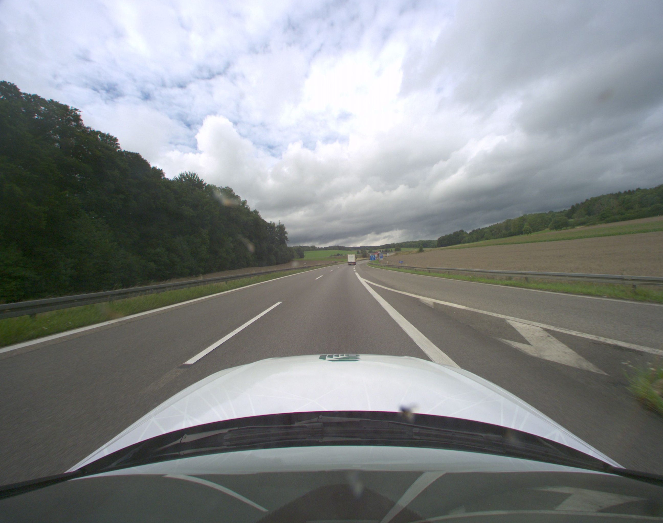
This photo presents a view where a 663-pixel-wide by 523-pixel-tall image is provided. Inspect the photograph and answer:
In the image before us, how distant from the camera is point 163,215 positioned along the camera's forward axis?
61.0m

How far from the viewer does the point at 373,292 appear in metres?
12.1

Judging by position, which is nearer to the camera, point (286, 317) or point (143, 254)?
point (286, 317)

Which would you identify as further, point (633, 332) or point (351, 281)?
point (351, 281)

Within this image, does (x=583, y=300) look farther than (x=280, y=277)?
No

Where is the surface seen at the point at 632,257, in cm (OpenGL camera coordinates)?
(3246, 26, -2719)

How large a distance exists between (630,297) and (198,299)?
15.9m

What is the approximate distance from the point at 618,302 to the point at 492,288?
4621 millimetres

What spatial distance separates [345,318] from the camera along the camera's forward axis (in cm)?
661

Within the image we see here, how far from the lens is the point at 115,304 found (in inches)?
294

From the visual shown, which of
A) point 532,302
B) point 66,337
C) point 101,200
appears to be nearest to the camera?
point 66,337

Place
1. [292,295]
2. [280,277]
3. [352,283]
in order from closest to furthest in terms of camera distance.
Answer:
[292,295] < [352,283] < [280,277]

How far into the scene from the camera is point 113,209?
47588mm

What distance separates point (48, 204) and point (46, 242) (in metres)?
5.93

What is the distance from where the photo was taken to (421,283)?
53.6 ft

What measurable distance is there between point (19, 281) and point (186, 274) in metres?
34.0

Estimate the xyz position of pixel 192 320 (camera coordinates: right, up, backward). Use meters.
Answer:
(-3.81, -1.60, -6.61)

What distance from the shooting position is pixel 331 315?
703 centimetres

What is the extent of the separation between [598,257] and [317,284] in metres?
38.5

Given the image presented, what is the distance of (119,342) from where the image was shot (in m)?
4.75

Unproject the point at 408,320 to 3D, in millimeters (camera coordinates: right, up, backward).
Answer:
(1840, -1515, -6315)

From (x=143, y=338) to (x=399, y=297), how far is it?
8449mm

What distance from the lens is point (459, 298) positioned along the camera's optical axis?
9668mm
